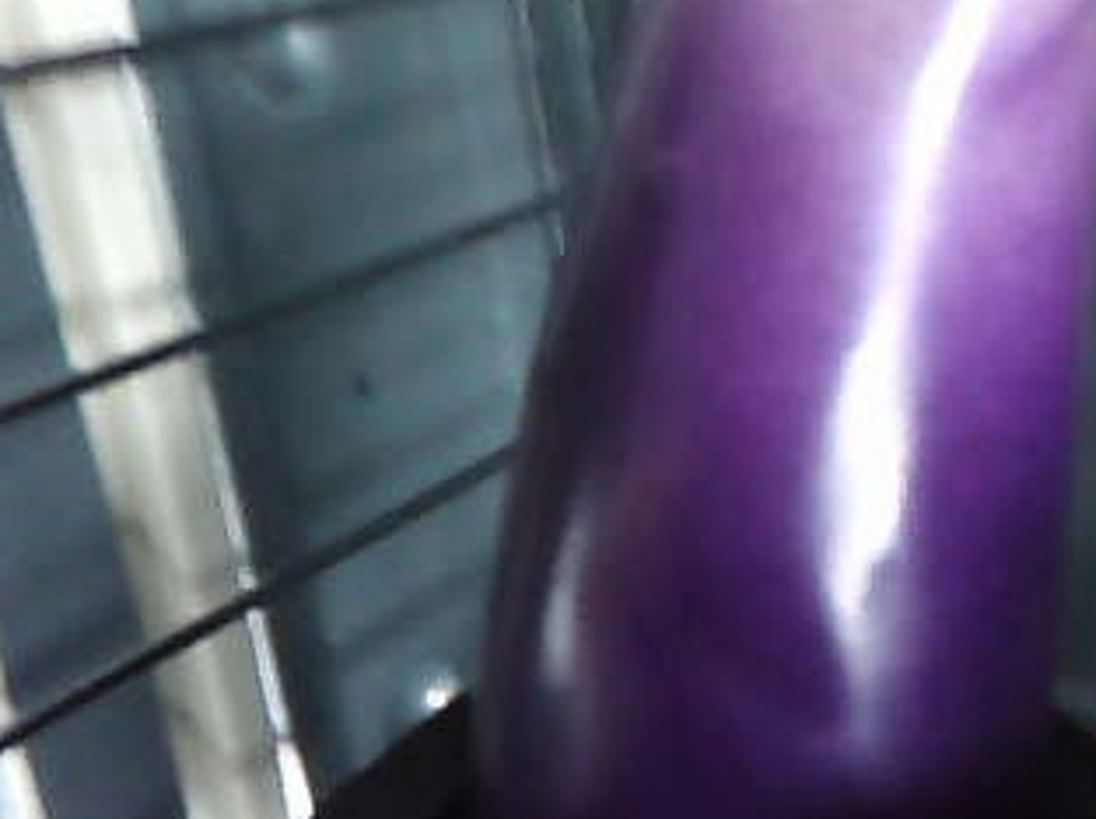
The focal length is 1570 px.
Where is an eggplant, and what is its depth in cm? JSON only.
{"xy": [775, 638], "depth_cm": 8.4}
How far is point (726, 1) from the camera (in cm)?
8.9
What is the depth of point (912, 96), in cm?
8.7
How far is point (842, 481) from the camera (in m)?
0.085
